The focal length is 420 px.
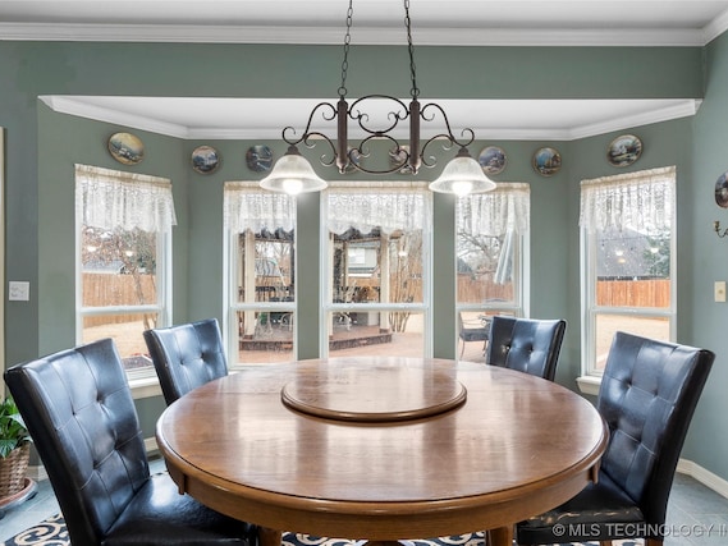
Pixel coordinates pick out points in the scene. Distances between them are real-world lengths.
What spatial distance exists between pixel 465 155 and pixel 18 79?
2.63 m

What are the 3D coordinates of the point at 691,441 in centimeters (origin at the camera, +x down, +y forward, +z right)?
(102, 246, 197)

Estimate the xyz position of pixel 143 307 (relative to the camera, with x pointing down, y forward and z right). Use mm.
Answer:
(243, 3002, -1544)

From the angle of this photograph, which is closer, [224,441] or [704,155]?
[224,441]

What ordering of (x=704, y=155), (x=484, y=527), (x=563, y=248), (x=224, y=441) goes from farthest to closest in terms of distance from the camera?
(x=563, y=248) → (x=704, y=155) → (x=224, y=441) → (x=484, y=527)

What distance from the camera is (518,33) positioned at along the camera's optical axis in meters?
2.40

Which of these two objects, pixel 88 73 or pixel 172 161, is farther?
pixel 172 161

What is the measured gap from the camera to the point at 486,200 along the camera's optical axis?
3.05 m

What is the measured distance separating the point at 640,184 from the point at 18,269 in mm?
3856

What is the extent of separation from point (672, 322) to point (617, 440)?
1.54 m

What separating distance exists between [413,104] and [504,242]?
6.30 feet

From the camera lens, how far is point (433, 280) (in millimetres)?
3086

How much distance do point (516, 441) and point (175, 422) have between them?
97 cm

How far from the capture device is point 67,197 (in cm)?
262

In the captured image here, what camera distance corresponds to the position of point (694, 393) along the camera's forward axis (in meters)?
1.24

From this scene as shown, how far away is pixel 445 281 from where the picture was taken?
3.08m

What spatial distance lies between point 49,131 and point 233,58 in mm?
1183

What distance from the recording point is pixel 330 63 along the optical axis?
246 cm

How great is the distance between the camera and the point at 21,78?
2493 mm

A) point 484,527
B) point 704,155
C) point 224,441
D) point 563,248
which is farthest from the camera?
point 563,248

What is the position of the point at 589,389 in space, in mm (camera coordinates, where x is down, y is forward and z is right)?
(813, 2875, 1574)

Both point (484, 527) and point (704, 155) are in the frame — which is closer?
point (484, 527)

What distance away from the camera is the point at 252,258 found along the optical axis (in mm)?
3201
